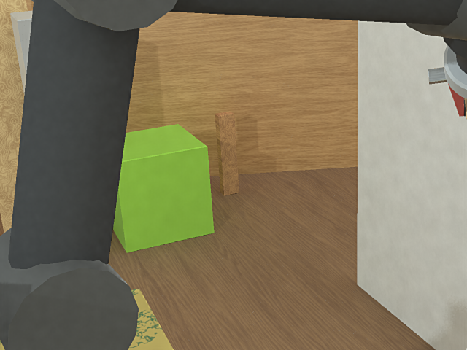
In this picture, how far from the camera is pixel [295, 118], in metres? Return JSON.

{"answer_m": 3.41}

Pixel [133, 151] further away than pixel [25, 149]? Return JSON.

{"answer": true}

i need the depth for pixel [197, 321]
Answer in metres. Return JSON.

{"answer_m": 2.22}

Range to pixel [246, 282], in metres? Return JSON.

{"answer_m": 2.44}

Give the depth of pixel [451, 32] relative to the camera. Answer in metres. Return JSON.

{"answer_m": 0.55}

